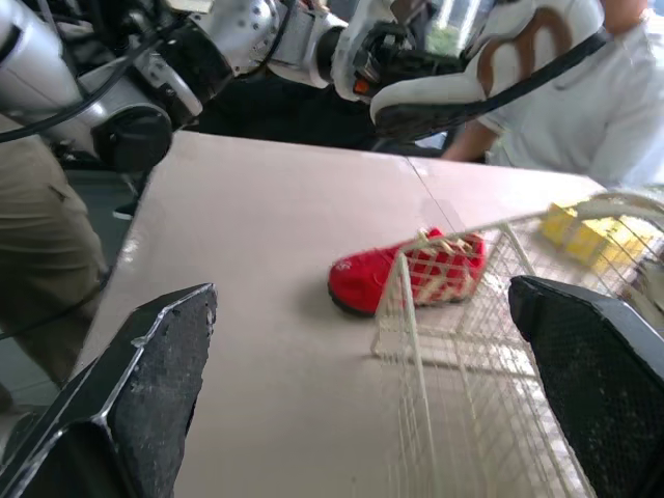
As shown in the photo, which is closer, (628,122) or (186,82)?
(186,82)

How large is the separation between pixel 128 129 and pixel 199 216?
166mm

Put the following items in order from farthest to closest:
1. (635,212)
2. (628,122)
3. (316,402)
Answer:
(628,122)
(316,402)
(635,212)

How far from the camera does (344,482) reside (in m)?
0.258

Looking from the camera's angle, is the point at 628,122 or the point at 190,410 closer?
the point at 190,410

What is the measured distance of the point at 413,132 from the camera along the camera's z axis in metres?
0.268

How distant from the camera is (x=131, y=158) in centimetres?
30.7

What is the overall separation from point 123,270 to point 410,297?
0.877 feet

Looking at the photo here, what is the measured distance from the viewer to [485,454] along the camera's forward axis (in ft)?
0.928

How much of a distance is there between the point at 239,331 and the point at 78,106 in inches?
7.89

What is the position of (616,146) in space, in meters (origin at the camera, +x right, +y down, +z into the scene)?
(0.587, -0.212, 0.825)

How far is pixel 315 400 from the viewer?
30.0 cm

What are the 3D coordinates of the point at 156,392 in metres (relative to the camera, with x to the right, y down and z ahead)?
(-0.030, 0.024, 0.069)

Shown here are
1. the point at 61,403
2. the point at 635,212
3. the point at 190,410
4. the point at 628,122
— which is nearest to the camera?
the point at 61,403

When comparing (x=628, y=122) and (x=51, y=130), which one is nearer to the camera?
(x=51, y=130)

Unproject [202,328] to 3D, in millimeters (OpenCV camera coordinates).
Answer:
(-29, 18, 93)

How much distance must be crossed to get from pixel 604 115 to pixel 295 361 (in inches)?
34.35

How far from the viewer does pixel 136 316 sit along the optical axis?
0.076 metres

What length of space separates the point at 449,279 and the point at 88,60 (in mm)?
329

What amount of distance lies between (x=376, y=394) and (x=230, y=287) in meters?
0.161

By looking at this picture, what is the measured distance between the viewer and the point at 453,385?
325 millimetres

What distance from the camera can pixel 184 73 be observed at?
12.20 inches

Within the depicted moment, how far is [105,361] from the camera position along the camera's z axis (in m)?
0.065
